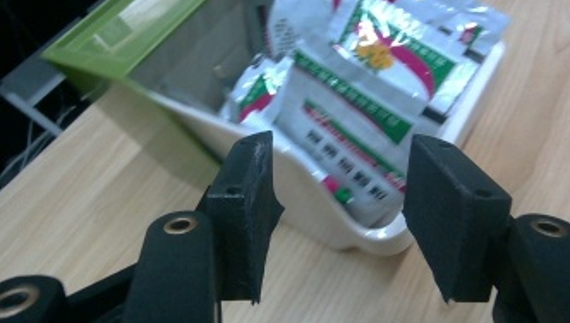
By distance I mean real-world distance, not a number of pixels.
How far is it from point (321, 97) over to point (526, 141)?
13.5 cm or so.
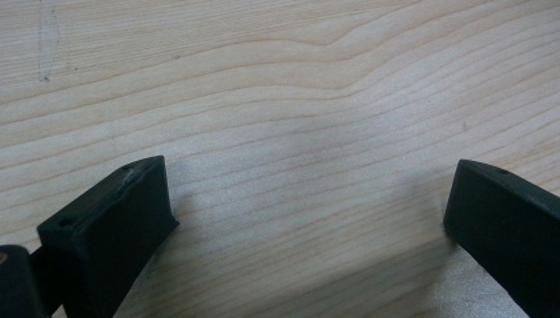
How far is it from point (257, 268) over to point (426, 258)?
5.4 cm or so.
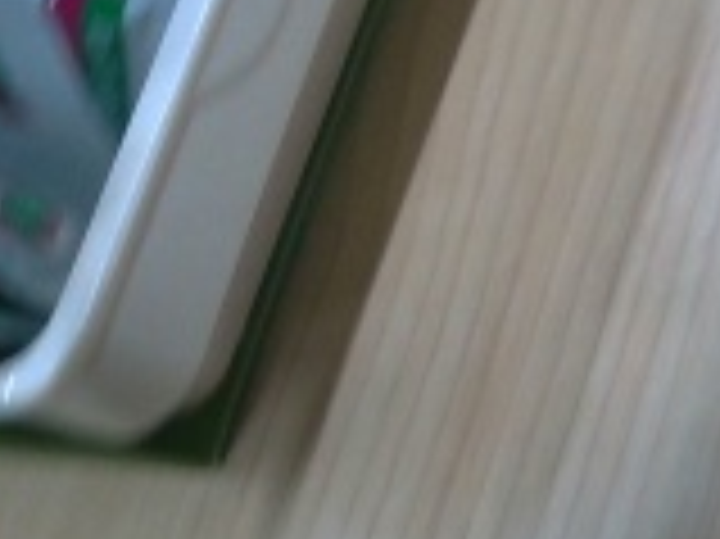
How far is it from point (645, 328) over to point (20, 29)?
9.6 cm or so.
